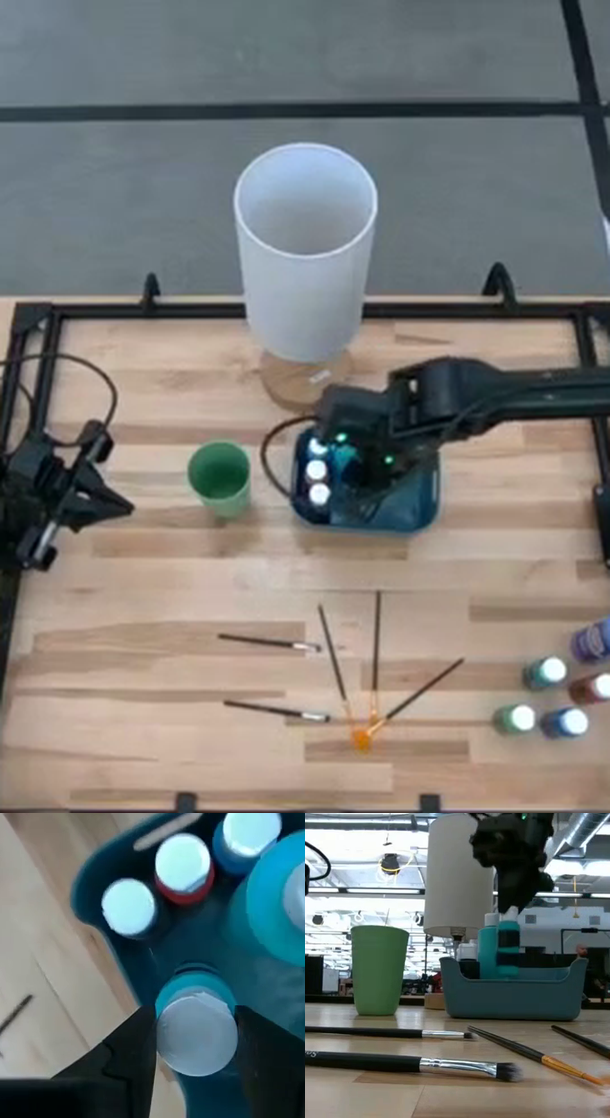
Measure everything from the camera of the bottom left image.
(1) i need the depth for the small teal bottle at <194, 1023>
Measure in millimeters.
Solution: Looks like 98mm.
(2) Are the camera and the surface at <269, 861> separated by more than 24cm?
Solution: Nope
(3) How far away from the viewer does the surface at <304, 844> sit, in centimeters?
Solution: Close to 10.5cm.
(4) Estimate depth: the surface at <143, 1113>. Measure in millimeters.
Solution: Estimated at 80mm.
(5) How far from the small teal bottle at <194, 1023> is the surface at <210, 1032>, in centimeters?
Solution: About 0.6cm.
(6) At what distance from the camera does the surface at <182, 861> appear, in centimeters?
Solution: It's roughly 14.4cm from the lens.
